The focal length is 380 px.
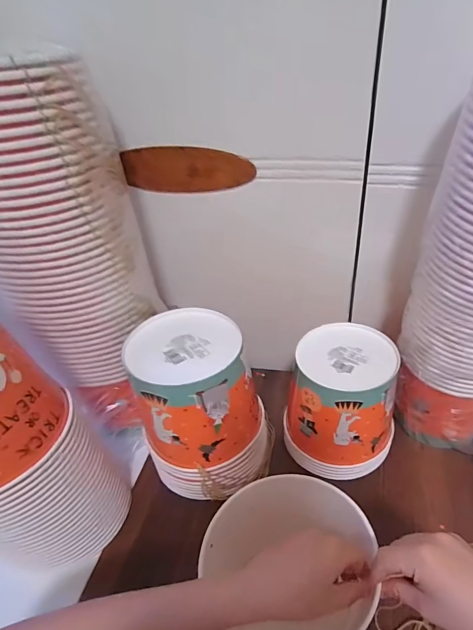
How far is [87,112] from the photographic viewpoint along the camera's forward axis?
41.5 cm

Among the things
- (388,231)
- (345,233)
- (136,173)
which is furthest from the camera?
(345,233)

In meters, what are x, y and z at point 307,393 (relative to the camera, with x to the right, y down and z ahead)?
(0.087, 0.097, 0.440)

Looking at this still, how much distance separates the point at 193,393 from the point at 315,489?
164 millimetres

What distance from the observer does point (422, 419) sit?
48.0cm

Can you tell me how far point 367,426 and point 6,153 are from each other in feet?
1.437

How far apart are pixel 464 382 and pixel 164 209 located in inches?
18.09

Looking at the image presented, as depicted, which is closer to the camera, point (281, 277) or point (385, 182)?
point (385, 182)

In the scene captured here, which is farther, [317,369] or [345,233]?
[345,233]

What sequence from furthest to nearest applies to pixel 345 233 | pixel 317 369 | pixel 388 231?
1. pixel 345 233
2. pixel 388 231
3. pixel 317 369

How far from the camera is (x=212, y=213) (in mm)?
624

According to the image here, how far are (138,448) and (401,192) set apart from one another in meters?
0.502

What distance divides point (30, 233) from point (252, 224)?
1.051ft

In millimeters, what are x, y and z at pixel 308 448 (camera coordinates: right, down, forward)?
(98, 181, 474)

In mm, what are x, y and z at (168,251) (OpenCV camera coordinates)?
(-95, -82, 623)

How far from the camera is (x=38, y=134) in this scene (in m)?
0.391

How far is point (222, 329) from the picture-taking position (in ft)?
1.475

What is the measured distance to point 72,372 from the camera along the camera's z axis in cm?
48.1

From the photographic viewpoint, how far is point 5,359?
345 mm

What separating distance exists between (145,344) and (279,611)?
0.306m

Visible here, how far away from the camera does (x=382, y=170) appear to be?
47.9 cm

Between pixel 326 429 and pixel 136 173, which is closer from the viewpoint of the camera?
pixel 326 429

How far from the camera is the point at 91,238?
0.438 m
